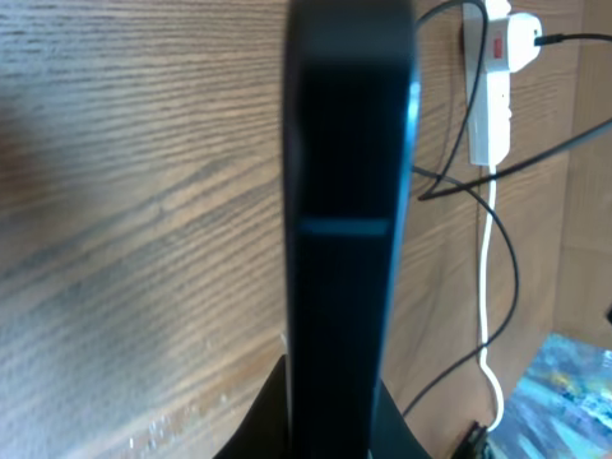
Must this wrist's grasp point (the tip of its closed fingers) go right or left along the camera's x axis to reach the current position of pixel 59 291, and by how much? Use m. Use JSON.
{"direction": "left", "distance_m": 0.112}

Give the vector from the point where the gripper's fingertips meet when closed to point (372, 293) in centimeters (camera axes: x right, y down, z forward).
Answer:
(0.7, -2.6, -4.6)

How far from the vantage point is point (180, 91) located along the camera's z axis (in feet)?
0.699

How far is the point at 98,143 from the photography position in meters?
0.190

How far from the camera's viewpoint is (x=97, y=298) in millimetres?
201

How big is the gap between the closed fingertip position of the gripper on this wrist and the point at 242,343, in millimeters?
185

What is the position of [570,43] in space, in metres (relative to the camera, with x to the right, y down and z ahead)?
(0.439, -0.308, 0.672)

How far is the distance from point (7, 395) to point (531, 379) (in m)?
1.098

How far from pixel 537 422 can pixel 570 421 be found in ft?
0.266

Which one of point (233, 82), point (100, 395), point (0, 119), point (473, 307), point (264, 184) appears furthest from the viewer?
point (473, 307)

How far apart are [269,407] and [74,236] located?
0.518ft

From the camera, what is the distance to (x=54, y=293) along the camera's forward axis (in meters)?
0.187

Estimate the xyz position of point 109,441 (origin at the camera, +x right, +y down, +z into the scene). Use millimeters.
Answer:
(-103, 111, 217)

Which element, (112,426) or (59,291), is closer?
(59,291)

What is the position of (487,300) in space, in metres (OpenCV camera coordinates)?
(0.257, 0.100, 0.579)

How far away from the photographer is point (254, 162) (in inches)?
10.01

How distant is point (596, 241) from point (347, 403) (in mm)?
926

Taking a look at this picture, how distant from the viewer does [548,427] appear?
1006 millimetres

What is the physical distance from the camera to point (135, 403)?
224 mm

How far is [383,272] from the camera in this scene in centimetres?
4.8

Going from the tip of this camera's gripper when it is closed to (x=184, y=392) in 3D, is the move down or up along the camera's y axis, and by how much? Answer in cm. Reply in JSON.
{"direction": "down", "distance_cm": 6.2}

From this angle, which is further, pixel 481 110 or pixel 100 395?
pixel 481 110

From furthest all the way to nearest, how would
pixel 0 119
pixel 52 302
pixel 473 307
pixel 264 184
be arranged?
pixel 473 307 > pixel 264 184 > pixel 52 302 > pixel 0 119

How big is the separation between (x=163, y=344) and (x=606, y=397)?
1037 mm

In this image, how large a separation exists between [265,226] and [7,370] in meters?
0.150

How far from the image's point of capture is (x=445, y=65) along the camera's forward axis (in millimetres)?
396

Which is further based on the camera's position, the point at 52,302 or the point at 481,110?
the point at 481,110
